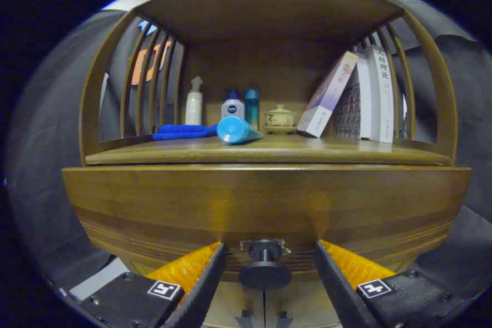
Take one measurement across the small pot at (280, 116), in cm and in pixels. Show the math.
Real size ≈ 7.3 cm
Opposite edges: (264, 115), (294, 115)
Size in the image = 294 − 264 = 30 px
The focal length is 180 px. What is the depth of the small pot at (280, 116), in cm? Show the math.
Depth = focal length × real size ÷ size in the image = 180 × 7.3 ÷ 30 = 43.8 cm
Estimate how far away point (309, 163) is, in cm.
13.6
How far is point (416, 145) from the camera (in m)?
0.24
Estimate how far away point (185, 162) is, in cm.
13.1
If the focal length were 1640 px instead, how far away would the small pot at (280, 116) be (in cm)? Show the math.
Depth = focal length × real size ÷ size in the image = 1640 × 7.3 ÷ 30 = 399.1 cm
